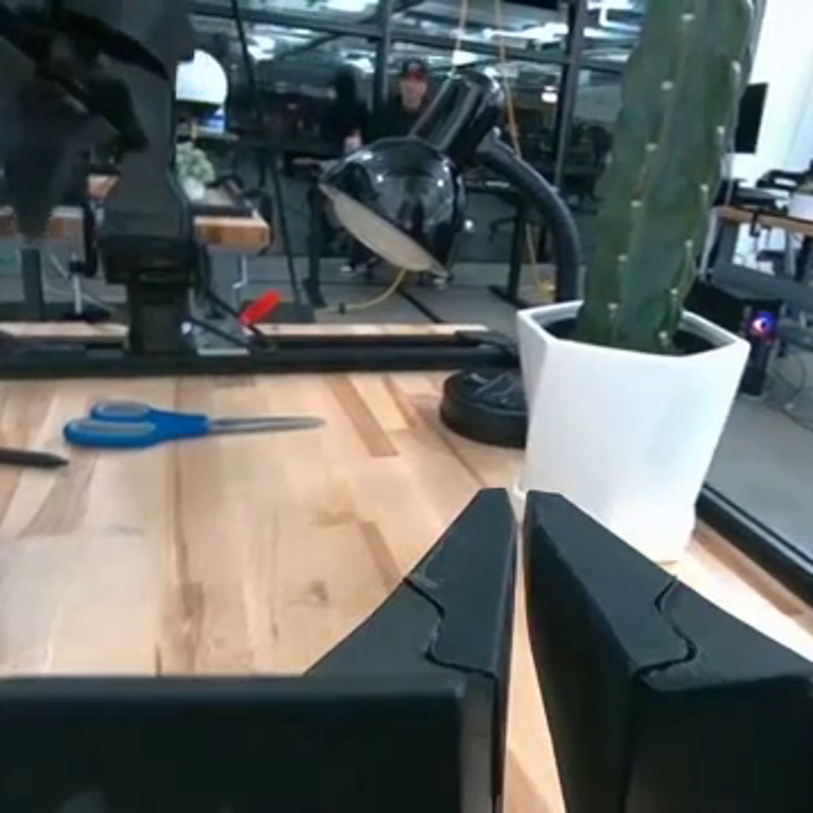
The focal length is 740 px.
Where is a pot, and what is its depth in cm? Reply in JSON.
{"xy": [628, 407], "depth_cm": 41.7}
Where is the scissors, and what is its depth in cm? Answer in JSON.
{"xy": [127, 425], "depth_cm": 55.5}
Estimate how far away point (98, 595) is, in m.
0.379
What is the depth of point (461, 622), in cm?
6.6
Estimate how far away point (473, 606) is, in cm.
6.9
